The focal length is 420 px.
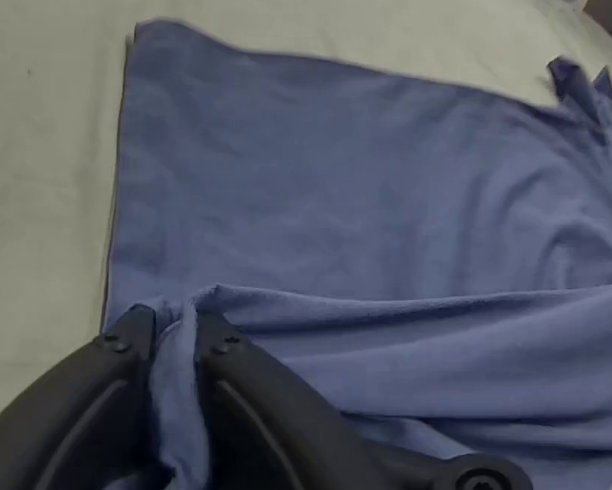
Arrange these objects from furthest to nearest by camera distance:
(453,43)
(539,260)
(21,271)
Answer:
(453,43) → (539,260) → (21,271)

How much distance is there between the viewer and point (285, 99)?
0.247 meters

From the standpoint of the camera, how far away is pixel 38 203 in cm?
15.2

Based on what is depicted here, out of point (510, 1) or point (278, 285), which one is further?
point (510, 1)

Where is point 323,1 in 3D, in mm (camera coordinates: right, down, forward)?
(27, -221, 354)

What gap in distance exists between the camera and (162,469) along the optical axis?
0.093 meters

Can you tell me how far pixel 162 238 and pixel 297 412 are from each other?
0.112 meters

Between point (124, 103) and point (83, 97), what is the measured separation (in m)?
0.024

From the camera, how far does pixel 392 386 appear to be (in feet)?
0.484

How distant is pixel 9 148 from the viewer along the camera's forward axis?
15.7 centimetres

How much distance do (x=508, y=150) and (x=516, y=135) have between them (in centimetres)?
3.2

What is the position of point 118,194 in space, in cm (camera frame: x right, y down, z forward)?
(-8.0, -2.0, 16.8)

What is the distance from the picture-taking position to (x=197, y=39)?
0.249 meters

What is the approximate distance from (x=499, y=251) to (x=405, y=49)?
208 millimetres

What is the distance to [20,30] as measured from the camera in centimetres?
19.5

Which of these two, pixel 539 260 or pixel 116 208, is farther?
pixel 539 260

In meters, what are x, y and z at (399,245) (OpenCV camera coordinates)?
(0.048, 0.001, 0.218)

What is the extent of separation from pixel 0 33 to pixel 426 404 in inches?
11.72

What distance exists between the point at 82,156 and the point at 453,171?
22.3 cm

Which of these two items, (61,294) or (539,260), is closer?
(61,294)

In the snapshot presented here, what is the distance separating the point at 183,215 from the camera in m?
0.177

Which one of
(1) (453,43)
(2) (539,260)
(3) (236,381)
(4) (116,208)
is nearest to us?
(3) (236,381)

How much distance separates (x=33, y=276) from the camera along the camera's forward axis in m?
0.137
